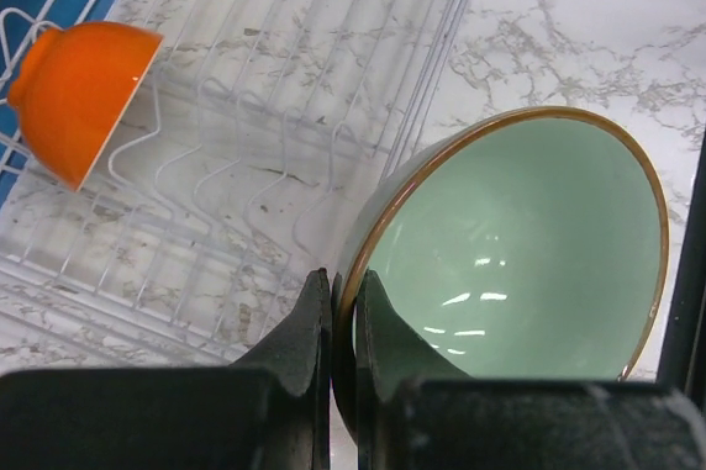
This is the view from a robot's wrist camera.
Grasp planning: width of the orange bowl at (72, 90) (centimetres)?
My estimate is 6.5 centimetres.

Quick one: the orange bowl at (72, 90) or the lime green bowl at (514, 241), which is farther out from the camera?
My answer is the orange bowl.

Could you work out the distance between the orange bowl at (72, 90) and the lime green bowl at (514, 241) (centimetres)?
roughly 24.8 centimetres

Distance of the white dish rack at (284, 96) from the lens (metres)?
0.394 metres or so.

